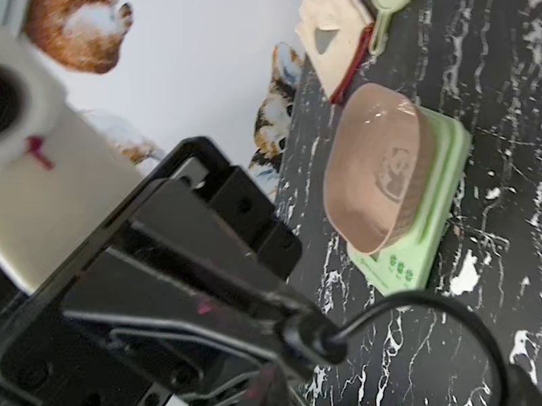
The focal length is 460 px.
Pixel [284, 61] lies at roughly 86.0 cm from the camera.
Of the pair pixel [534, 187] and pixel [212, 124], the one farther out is pixel [212, 124].
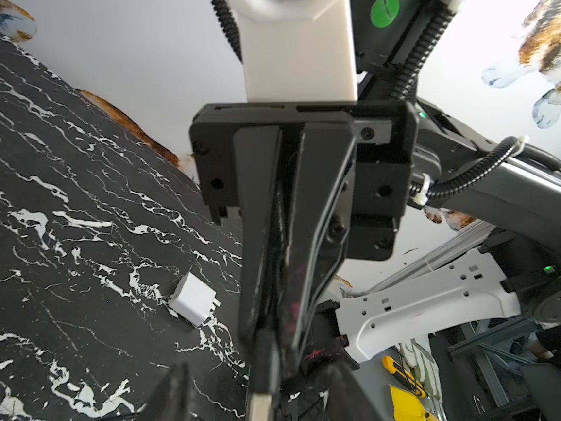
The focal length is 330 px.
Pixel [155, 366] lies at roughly 39.3 cm from the camera.
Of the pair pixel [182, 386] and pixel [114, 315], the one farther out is pixel [114, 315].
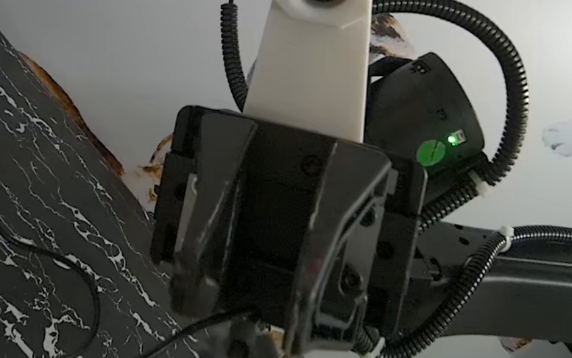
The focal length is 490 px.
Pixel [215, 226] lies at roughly 13.7 cm from the camera.
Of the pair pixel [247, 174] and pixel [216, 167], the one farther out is pixel [247, 174].
